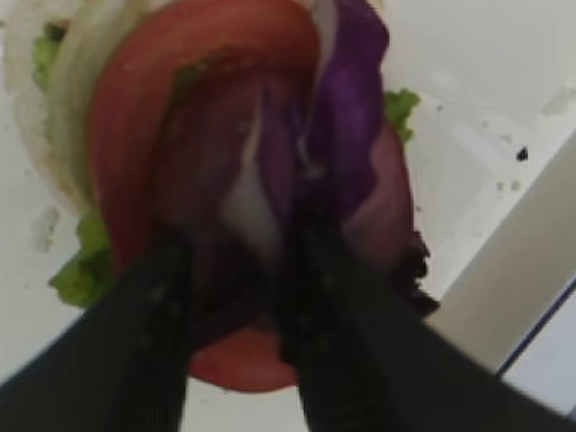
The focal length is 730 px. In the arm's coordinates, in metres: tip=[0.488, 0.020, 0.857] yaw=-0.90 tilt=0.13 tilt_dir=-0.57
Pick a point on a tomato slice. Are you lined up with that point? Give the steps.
Tomato slice: at (166, 85)
Going straight down, the gripper lands at: (247, 279)
Offset right in the picture ≈ -0.011 m
Offset up in the picture ≈ 0.023 m
Picture right, in the arm's axes = (cos(yaw), sin(yaw)) = (cos(-0.90), sin(-0.90)) = (0.622, -0.783)
Picture up, in the arm's axes = (-sin(yaw), cos(yaw)) = (0.783, 0.622)
Move = offset right × picture right + offset up × picture up = -0.011 × (0.622, -0.783) + 0.023 × (0.783, 0.622) = (0.011, 0.023) m
New position = tip + move = (0.488, 0.020) + (0.011, 0.023) = (0.499, 0.043) m
Distance to move = √(0.011² + 0.023²) = 0.025 m
Lined up (within 0.02 m)? 0.025 ≥ 0.02, so no
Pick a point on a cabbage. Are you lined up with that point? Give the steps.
Cabbage: at (337, 106)
Going straight down, the gripper lands at: (247, 279)
Offset right in the picture ≈ 0.017 m
Offset up in the picture ≈ 0.026 m
Picture right, in the arm's axes = (cos(yaw), sin(yaw)) = (cos(-0.90), sin(-0.90)) = (0.622, -0.783)
Picture up, in the arm's axes = (-sin(yaw), cos(yaw)) = (0.783, 0.622)
Move = offset right × picture right + offset up × picture up = 0.017 × (0.622, -0.783) + 0.026 × (0.783, 0.622) = (0.031, 0.003) m
New position = tip + move = (0.488, 0.020) + (0.031, 0.003) = (0.519, 0.023) m
Distance to move = √(0.031² + 0.003²) = 0.031 m
Lined up (within 0.02 m)? 0.031 ≥ 0.02, so no
